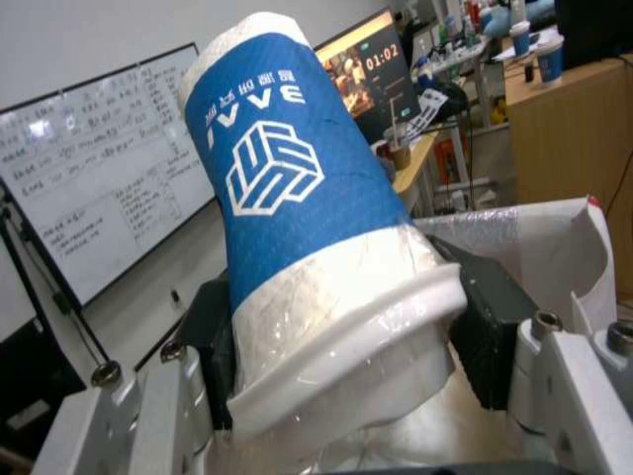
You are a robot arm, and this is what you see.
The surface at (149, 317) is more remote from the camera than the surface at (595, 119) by 1.16 m.
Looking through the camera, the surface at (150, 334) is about 2.31 m away.
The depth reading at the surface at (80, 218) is 1.86 m.
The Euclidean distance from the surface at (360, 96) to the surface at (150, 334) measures 1.94 m.
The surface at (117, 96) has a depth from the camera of 2.04 m.
